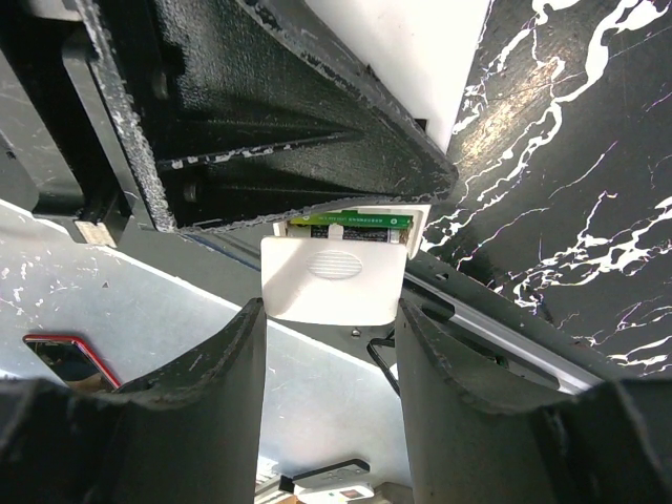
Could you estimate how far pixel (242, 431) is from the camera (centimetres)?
approximately 9.6 centimetres
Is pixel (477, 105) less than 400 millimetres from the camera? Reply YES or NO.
YES
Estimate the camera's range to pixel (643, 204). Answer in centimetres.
approximately 29.7 centimetres
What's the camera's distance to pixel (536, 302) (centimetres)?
approximately 37.8 centimetres
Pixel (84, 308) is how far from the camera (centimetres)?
approximately 44.3 centimetres
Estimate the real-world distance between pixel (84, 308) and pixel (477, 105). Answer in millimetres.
approximately 436 millimetres
